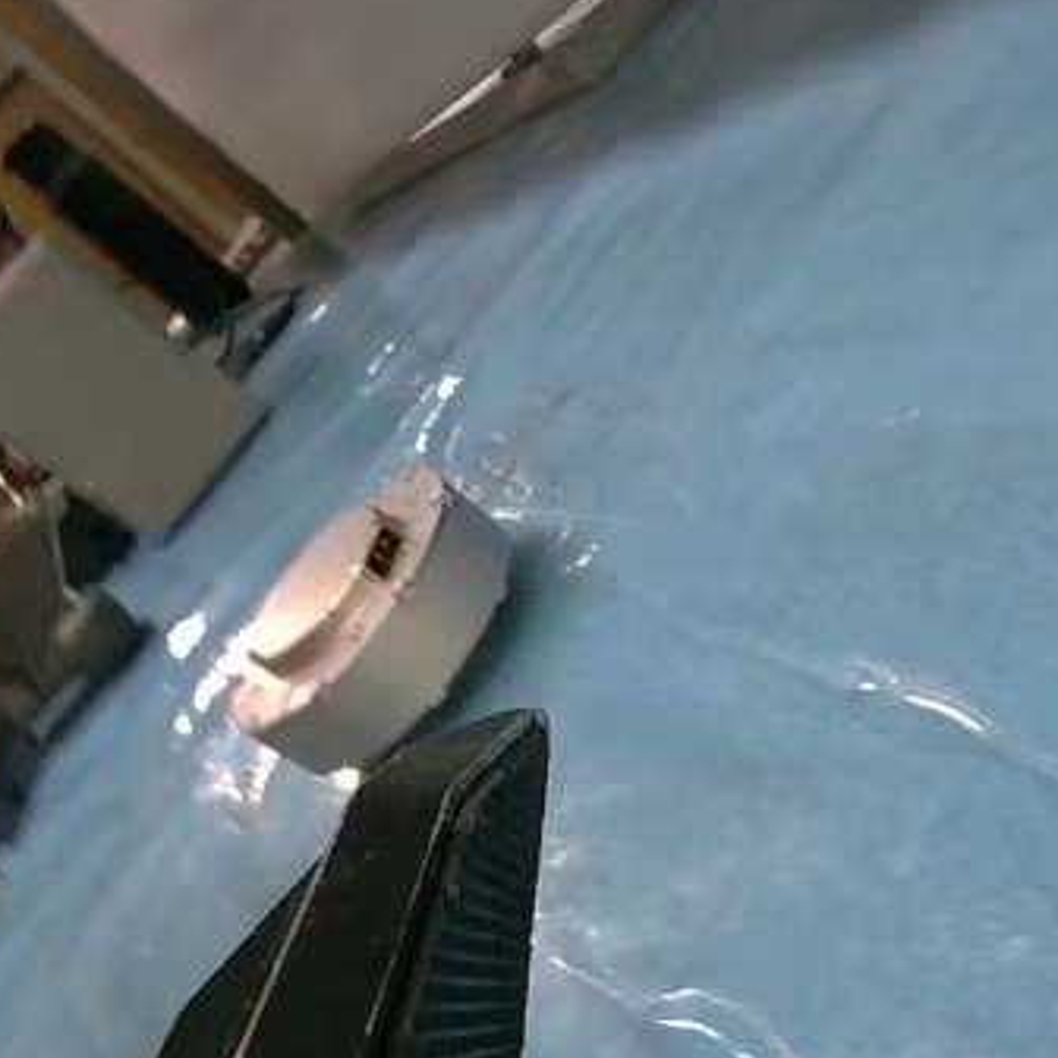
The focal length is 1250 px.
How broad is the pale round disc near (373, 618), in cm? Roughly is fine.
9 cm
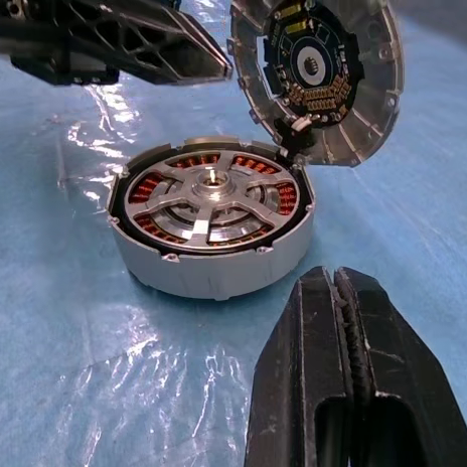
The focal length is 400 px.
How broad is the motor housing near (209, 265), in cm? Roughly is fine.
8 cm
